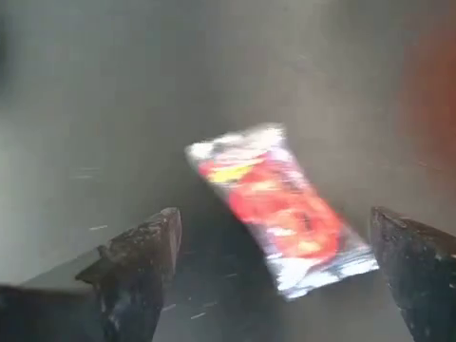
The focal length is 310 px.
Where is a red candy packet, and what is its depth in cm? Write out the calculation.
Location: (318, 252)
Edges: (231, 133), (333, 282)
Size in pixels = sqrt((333 - 231)**2 + (282 - 133)**2) = 181 px
Real size ~ 7.7 cm
Depth = focal length * real size / size in pixels = 310 * 7.7 / 181 = 13.2 cm
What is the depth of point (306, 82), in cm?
14.1
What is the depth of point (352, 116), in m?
0.140
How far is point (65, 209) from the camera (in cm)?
13.6
